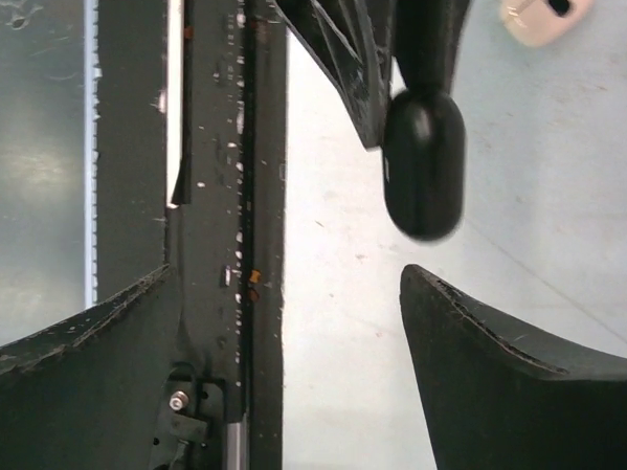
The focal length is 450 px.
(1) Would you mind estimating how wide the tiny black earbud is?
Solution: 3.0 cm
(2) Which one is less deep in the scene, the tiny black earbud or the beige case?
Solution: the tiny black earbud
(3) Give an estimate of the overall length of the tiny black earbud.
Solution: 5.8 cm
